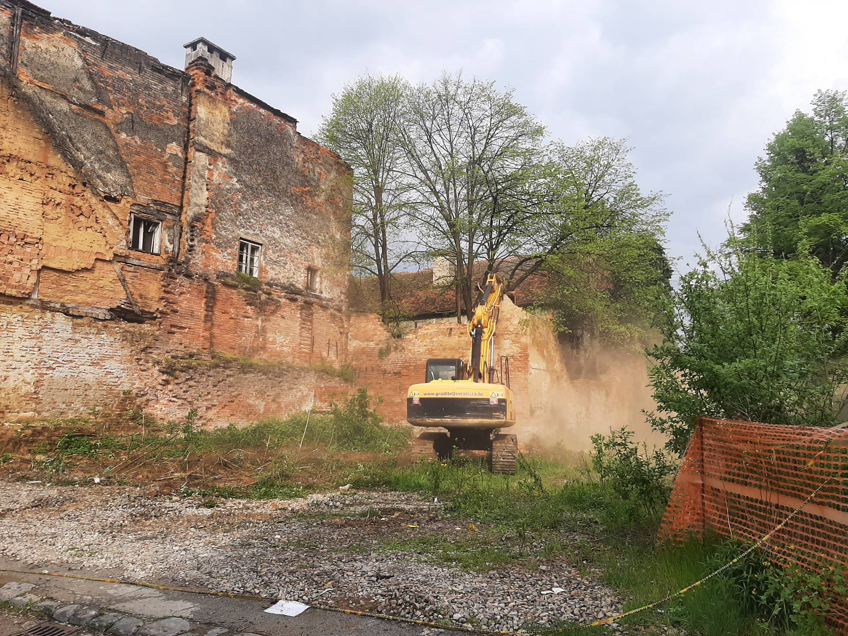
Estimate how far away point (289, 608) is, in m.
4.430
